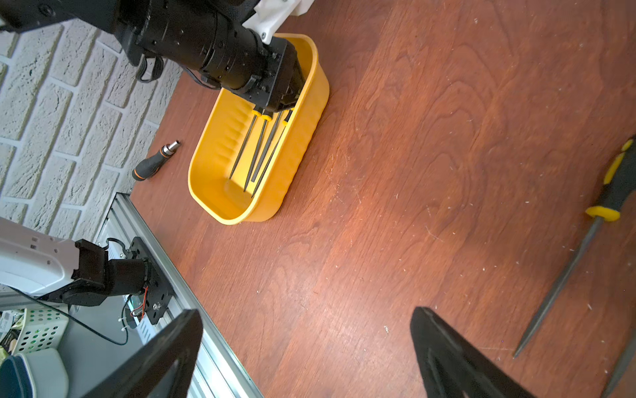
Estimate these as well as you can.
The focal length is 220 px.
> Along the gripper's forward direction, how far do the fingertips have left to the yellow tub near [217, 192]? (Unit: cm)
26.3 centimetres
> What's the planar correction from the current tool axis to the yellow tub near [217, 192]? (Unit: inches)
5.9 inches to the left, 2.8 inches down
